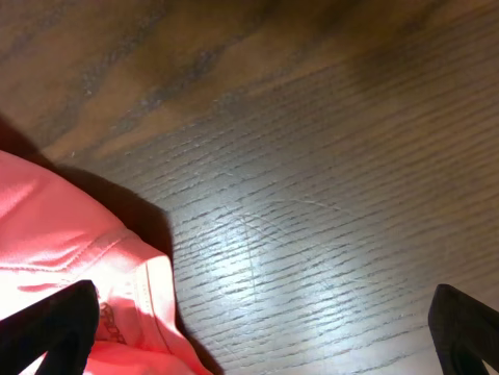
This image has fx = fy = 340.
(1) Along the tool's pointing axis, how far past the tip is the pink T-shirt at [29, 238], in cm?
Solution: 4.3
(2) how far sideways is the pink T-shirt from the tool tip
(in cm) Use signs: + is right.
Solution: -9.6
